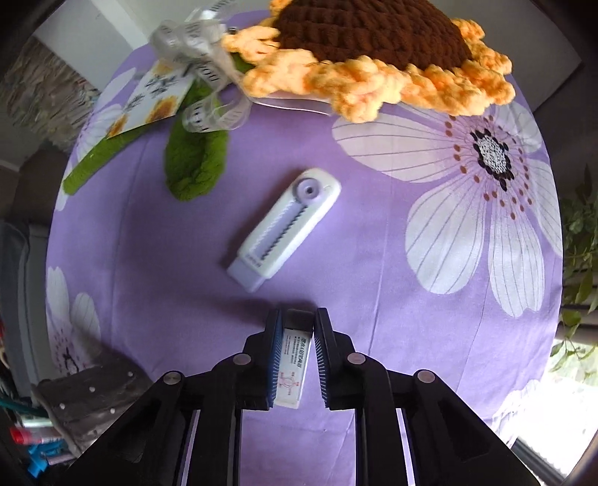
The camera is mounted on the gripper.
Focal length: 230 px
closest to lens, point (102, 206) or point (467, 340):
point (467, 340)
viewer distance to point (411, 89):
0.076 m
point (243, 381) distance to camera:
0.070 m
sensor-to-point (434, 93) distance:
0.073 m
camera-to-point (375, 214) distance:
0.130 m
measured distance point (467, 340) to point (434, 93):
0.147 m
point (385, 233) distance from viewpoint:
0.128 m
